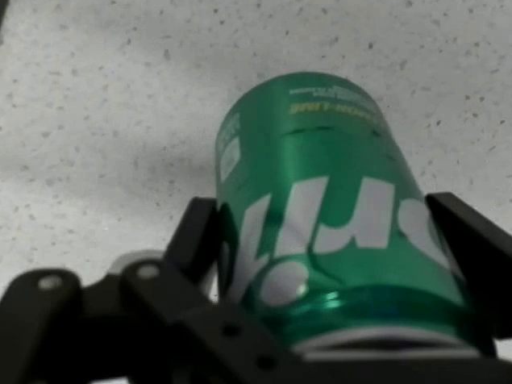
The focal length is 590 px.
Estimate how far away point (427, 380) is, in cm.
8.9
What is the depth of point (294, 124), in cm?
15.9
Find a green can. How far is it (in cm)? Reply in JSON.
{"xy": [339, 271], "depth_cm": 11.9}
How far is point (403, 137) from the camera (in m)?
0.247
